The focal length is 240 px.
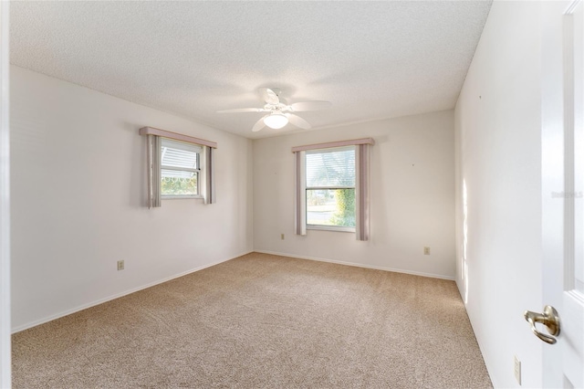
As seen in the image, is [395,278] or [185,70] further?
[395,278]

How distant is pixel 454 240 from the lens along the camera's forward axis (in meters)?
3.46

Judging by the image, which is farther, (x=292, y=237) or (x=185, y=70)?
(x=292, y=237)

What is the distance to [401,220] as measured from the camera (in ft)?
12.5

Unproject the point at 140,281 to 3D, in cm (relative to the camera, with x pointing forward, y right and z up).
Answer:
(322, -199, -115)

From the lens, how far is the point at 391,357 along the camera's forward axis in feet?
6.03

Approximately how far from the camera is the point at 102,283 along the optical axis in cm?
285

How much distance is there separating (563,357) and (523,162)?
2.81 ft

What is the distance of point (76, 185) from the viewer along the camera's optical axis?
265cm

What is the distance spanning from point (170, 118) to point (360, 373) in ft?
12.5

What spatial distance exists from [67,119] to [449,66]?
12.8 feet

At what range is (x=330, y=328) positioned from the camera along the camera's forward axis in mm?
2252

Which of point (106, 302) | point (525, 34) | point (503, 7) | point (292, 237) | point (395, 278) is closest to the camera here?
point (525, 34)

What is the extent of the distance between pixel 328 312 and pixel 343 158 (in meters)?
2.64

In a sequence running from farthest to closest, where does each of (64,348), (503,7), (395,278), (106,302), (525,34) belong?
(395,278) > (106,302) > (64,348) > (503,7) > (525,34)

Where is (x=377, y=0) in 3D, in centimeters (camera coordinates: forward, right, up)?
(151, 53, 120)

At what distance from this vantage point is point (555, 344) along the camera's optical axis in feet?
1.99

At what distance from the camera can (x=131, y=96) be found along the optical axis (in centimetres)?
299

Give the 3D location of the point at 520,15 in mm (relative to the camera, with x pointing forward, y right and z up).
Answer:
(1144, 1070, 835)

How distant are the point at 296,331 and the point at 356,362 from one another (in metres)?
0.60

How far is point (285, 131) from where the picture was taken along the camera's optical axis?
467cm

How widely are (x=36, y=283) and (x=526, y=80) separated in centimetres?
396

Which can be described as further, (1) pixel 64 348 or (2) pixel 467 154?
(2) pixel 467 154
